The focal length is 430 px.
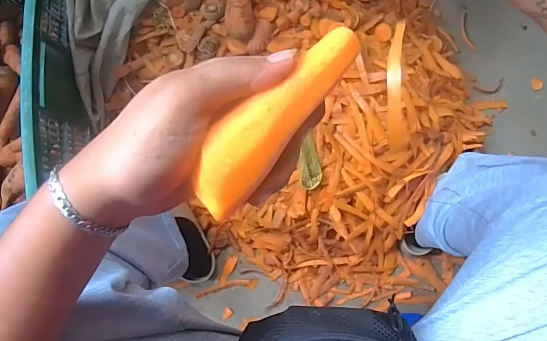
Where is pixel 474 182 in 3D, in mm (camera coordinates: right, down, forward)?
(284, 11, 553)

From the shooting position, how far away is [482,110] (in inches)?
29.20

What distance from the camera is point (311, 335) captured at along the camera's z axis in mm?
324

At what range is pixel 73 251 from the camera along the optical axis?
200 mm

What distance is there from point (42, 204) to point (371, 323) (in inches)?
11.12

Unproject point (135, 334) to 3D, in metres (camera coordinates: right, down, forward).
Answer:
(-0.117, 0.137, 0.326)

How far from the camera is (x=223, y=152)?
18.0cm

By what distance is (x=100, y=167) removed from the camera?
179 mm

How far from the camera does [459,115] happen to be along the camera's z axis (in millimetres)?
712

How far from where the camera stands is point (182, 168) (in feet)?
0.596

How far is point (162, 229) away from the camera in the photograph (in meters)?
0.567

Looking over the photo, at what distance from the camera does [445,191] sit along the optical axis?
60.6 cm

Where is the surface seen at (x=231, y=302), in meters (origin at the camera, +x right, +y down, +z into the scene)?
(-0.075, 0.235, 0.733)
